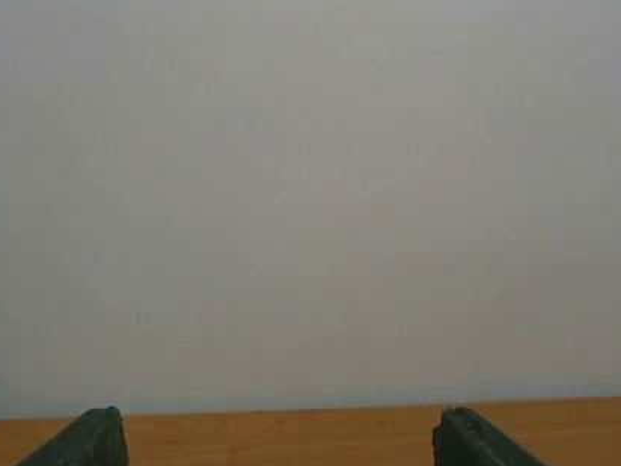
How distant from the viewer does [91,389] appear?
0.60m

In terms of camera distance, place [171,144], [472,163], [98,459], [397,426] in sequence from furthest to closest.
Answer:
[397,426], [472,163], [171,144], [98,459]

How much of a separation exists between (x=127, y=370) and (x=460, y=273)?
357mm

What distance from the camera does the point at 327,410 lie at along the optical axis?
0.63 metres

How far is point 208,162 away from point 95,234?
0.420ft

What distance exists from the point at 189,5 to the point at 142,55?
0.06 metres

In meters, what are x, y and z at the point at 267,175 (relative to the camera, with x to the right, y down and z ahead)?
(-0.040, -0.053, 0.547)

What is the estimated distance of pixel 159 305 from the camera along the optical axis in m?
0.58

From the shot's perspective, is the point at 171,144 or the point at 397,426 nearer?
the point at 171,144

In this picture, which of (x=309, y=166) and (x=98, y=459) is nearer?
(x=98, y=459)

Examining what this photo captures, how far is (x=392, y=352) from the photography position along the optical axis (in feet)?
2.09

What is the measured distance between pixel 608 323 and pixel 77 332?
56.5cm

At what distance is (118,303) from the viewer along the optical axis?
57.2cm

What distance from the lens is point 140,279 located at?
0.57m

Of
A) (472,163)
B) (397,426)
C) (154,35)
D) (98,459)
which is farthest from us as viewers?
(397,426)

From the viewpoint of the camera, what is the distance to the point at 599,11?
536 mm

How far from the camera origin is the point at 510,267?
0.62m

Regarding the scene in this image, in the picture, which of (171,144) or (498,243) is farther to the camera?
(498,243)

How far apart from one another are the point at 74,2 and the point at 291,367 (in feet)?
1.33

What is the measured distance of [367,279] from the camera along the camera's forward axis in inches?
23.67

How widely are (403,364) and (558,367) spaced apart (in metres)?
0.18

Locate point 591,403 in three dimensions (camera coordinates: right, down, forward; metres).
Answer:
(0.313, 0.190, 0.677)

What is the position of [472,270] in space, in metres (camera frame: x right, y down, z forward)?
(0.165, 0.038, 0.615)
